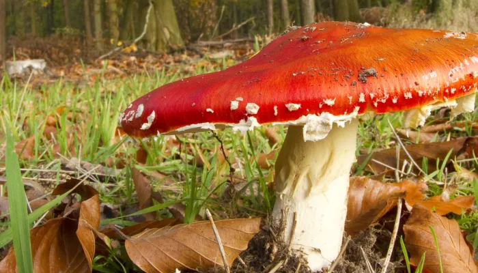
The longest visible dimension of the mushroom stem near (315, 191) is nine centimetres.
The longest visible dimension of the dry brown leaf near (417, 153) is ten centimetres.
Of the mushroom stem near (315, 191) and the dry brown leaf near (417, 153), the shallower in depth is the mushroom stem.
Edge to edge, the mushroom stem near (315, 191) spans four centimetres.
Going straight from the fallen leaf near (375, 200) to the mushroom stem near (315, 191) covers seven centimetres.
